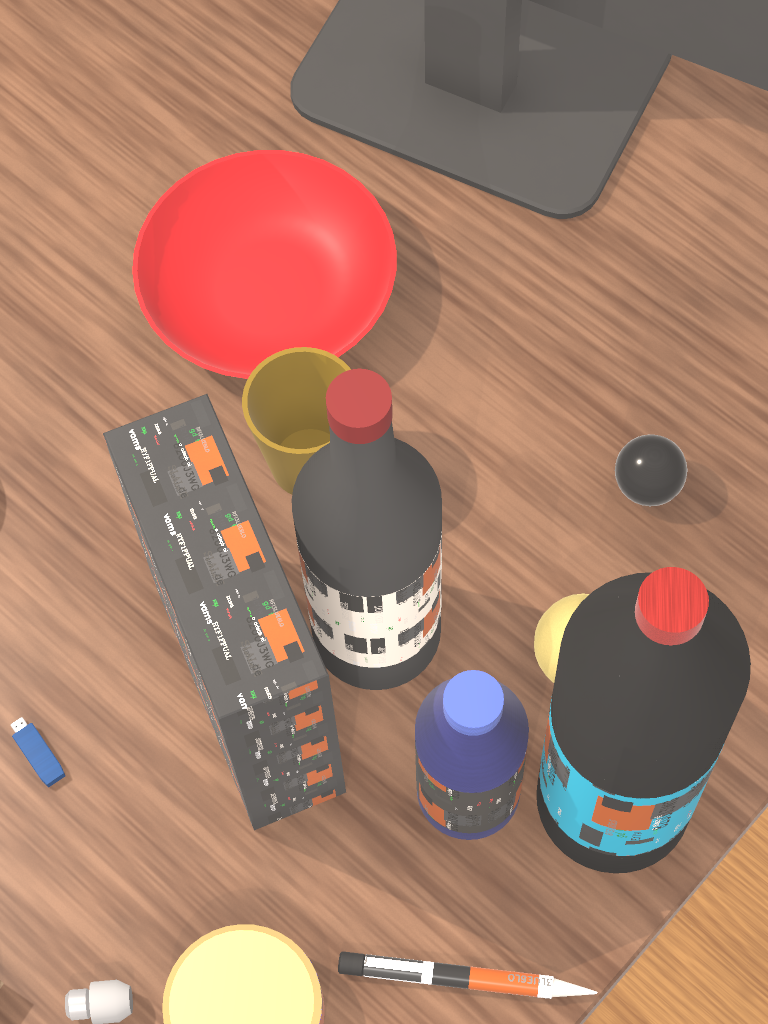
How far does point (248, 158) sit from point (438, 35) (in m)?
0.143

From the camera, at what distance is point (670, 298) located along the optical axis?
127.0 centimetres

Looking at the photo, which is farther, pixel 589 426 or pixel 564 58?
pixel 564 58

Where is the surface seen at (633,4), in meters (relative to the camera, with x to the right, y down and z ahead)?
(0.149, -0.303, 1.202)

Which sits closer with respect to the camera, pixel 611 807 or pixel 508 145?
pixel 611 807

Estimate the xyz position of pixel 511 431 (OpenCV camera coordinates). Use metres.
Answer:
(0.078, -0.049, 1.235)

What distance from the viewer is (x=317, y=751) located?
1.056 m

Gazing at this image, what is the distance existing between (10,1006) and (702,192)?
0.660 metres

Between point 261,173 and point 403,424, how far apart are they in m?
0.192

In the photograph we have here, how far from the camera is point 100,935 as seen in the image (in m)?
1.117

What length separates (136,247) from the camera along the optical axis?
1252 millimetres

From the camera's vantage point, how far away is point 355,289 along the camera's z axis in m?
1.266

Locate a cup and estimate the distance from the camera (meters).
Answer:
(290, 408), 1.211 meters

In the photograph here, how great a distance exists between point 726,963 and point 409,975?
3.240 ft

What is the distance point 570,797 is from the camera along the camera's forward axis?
1.033 m

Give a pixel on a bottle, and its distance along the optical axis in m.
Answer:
[369, 541], 0.986 m

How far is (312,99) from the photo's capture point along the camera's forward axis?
132.4 cm

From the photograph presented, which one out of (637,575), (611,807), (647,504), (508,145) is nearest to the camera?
(637,575)

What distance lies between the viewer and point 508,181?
4.251 feet
